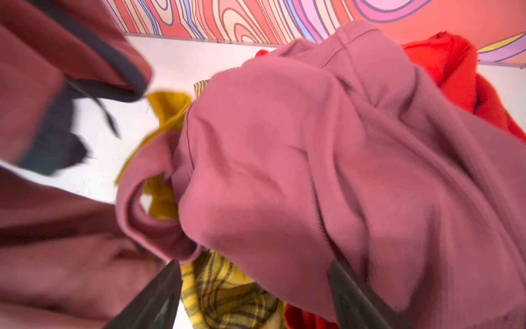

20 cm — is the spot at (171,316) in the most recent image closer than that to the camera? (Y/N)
Y
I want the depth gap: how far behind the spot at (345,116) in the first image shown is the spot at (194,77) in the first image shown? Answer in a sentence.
Seen from the camera, the spot at (194,77) in the first image shown lies further off than the spot at (345,116) in the first image shown by about 29.4 cm.
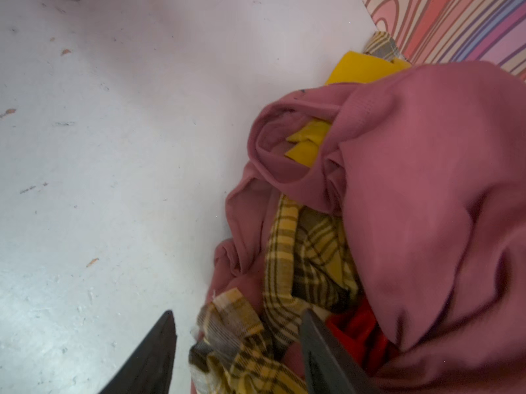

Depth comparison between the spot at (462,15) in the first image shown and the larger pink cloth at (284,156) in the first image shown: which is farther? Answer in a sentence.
Out of the spot at (462,15) in the first image shown and the larger pink cloth at (284,156) in the first image shown, the one further from the camera is the spot at (462,15) in the first image shown.
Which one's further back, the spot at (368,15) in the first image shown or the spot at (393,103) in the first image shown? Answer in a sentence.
When the spot at (368,15) in the first image shown and the spot at (393,103) in the first image shown are compared by camera distance, the farther is the spot at (368,15) in the first image shown.
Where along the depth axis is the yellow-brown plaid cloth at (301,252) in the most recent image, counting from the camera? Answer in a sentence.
Seen from the camera, the yellow-brown plaid cloth at (301,252) in the most recent image lies at a depth of 17.4 cm.
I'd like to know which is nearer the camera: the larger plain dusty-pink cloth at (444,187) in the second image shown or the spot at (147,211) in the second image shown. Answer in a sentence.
Out of the larger plain dusty-pink cloth at (444,187) in the second image shown and the spot at (147,211) in the second image shown, closest to the camera is the larger plain dusty-pink cloth at (444,187) in the second image shown.
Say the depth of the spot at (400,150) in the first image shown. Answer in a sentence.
The spot at (400,150) in the first image shown appears at a camera distance of 10.5 cm.
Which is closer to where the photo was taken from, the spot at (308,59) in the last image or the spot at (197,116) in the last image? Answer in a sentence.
Of the two, the spot at (308,59) in the last image and the spot at (197,116) in the last image, the one nearest the camera is the spot at (197,116) in the last image.
